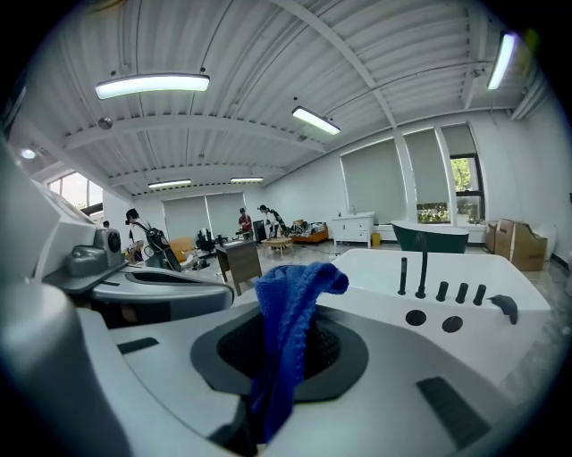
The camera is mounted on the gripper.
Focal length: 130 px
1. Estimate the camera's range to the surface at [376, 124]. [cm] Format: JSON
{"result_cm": 219.9}
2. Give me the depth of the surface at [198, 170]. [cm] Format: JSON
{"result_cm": 319.2}
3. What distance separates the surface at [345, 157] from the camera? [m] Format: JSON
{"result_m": 3.297}
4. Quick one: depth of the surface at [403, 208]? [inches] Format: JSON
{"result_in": 101.3}
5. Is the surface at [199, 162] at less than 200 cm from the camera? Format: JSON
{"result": false}
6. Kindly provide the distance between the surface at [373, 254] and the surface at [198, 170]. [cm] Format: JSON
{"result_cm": 429.5}
